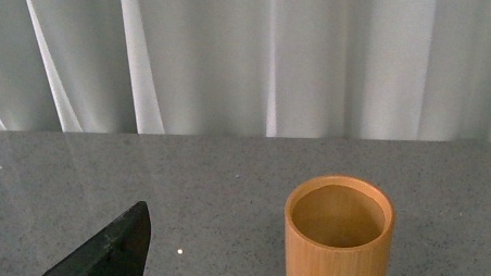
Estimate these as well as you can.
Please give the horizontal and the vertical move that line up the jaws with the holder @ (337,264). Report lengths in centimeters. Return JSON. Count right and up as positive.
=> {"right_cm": 2.9, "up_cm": -16.9}
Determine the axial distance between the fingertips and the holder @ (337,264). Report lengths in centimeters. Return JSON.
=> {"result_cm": 13.3}
